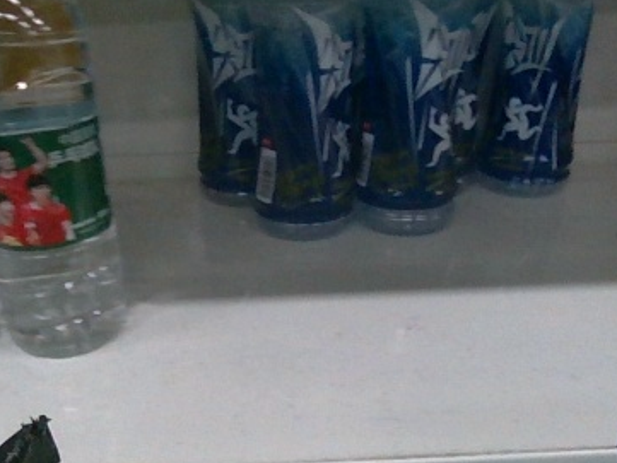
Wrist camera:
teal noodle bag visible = no
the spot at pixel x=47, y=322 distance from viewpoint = 333 millimeters
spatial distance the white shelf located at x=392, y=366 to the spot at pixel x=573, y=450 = 91 millimeters
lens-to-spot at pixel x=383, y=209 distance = 473 millimeters
